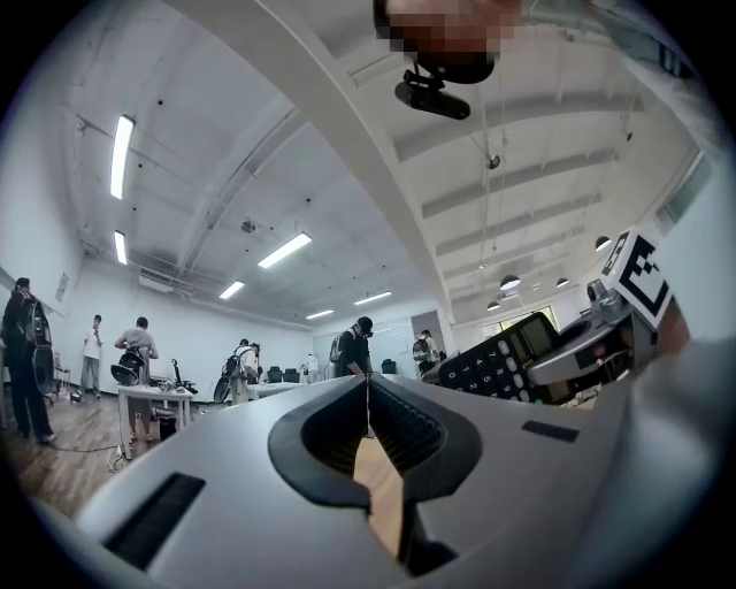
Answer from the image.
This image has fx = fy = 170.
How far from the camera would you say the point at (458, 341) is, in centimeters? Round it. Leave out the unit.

636

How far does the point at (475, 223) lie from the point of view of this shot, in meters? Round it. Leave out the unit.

3.76

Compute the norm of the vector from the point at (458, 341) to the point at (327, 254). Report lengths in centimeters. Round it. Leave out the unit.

587

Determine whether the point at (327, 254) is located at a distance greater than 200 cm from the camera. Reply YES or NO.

YES

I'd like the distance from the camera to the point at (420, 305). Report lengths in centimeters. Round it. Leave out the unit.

563

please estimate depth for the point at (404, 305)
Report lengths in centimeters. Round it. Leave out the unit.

587

